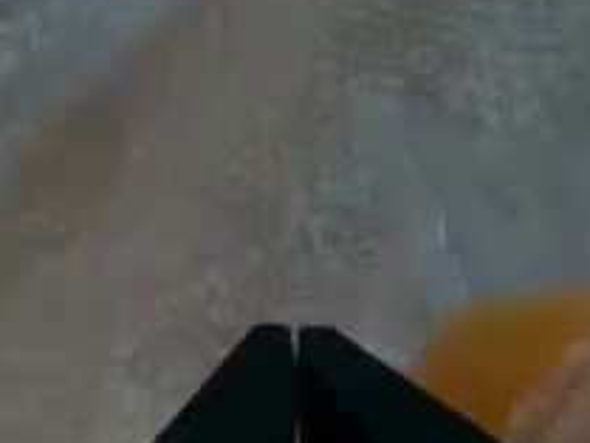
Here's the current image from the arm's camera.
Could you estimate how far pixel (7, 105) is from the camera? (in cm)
I'd say 23.2 centimetres.

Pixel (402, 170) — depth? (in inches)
Close to 8.1 inches.

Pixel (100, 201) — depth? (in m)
0.209 metres or so.

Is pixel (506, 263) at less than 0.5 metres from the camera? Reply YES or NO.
YES

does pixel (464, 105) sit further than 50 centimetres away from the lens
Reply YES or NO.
NO

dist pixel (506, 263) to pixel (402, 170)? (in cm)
Approximately 3.1 centimetres.

